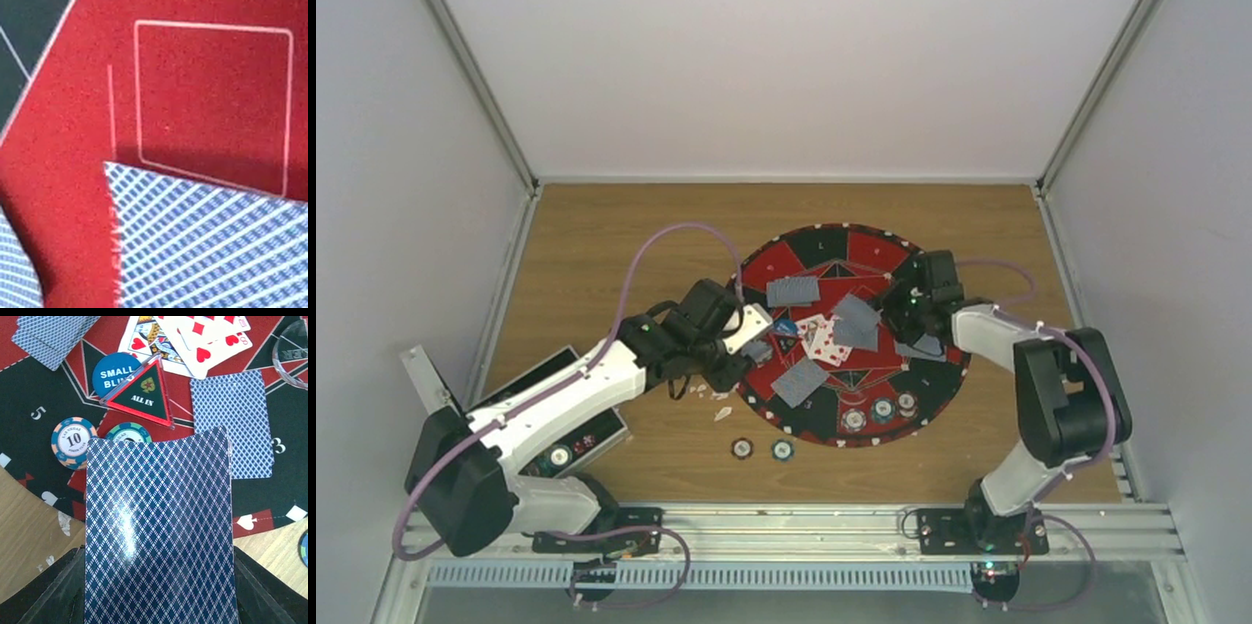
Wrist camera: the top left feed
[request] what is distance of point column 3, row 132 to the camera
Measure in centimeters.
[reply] Point column 3, row 132 sits about 20.6 centimetres away.
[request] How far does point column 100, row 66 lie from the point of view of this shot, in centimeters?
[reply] Roughly 16.3 centimetres from the viewpoint.
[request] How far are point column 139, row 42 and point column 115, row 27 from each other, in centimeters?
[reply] 0.9 centimetres
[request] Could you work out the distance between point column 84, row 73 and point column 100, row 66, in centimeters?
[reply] 0.7 centimetres
